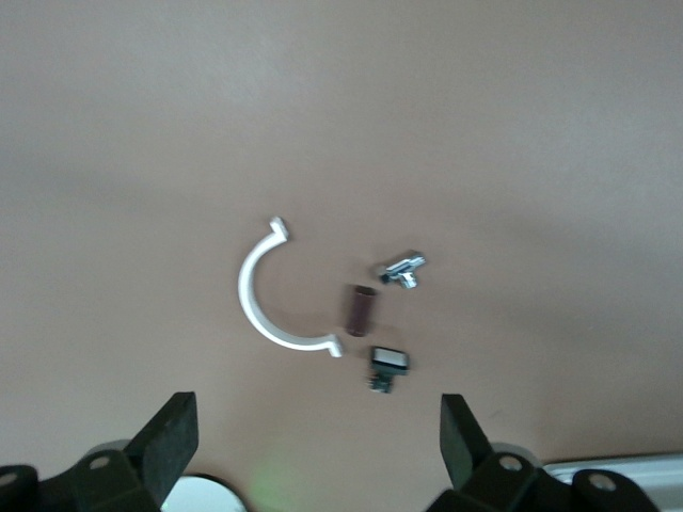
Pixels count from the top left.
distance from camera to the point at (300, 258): 0.539 m
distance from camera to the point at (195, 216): 0.531 m
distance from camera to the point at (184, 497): 0.624 m
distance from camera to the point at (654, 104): 0.458 m
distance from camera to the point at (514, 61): 0.455 m
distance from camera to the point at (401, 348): 0.568 m
